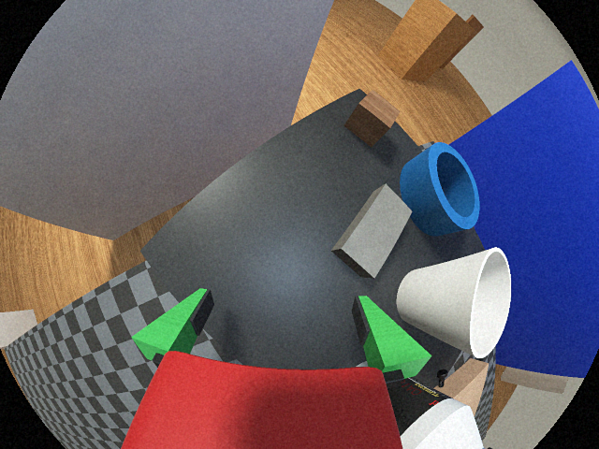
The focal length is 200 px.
> Which is nearer the gripper: the bolt, or the roll of tape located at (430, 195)? Reply in plain English.
The nearer one: the roll of tape.
> remaining fingertip advance to the block located at (372, 233)? Reply in plain English.
2.1 inches from the fingertips.
> How far do I need to slide sideways to line up with the bottle? Reply in plain English.
Should be 3.6 inches to the right.
> In the wrist-mounted camera's picture, how far above or below the tool's aim does the block located at (372, 118) appear? Reply in plain English.
A correction of 5.0 inches up.
> the 3d offset from hand to pixel (138, 81) in hand frame
Reply in plain English.
11.7 inches to the left, 10.4 inches up and 8.3 inches forward, gripper frame.
> For the fingertips, which is closer: pixel (448, 150) or the cup? Reply in plain English.
the cup
